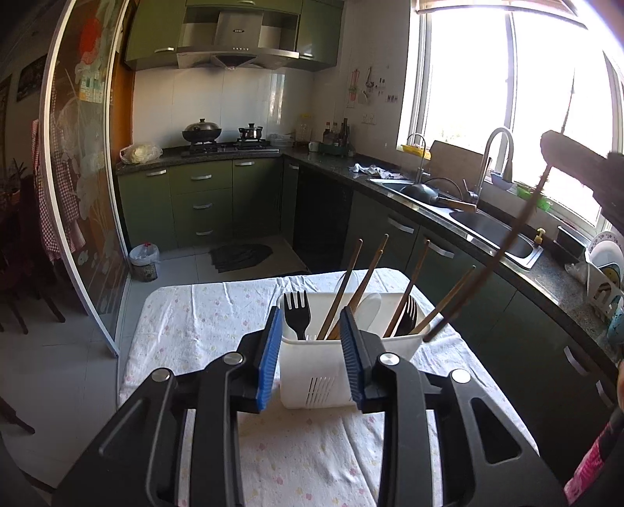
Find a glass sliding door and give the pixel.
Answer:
(78, 176)

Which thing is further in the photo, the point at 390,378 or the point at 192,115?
the point at 192,115

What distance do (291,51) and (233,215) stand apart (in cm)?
139.7

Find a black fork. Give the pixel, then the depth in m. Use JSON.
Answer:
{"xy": [297, 314], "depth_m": 0.232}

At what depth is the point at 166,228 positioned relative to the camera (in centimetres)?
157.1

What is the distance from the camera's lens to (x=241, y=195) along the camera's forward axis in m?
1.730

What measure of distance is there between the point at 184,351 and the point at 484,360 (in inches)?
31.92

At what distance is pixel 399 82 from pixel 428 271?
1332 millimetres

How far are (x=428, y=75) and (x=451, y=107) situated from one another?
29.6 cm

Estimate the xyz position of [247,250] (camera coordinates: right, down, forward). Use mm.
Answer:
(-512, -41, 1922)

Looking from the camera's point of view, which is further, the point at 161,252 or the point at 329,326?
the point at 161,252

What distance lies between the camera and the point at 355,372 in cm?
7.8

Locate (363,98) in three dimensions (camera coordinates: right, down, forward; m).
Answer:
(0.417, -1.232, 1.559)

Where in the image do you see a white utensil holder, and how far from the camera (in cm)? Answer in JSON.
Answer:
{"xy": [324, 371], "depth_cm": 20.7}

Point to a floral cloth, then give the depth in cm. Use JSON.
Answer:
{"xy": [211, 324], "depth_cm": 37.4}

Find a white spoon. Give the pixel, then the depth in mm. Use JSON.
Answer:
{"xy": [369, 308], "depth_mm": 239}

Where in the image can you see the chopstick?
(503, 250)

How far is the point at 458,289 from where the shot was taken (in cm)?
18.2

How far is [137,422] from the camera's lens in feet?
0.146

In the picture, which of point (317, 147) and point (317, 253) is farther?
point (317, 147)

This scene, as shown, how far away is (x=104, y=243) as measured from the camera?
3.362ft

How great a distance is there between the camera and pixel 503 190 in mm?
854

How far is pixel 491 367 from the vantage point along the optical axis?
53.3cm
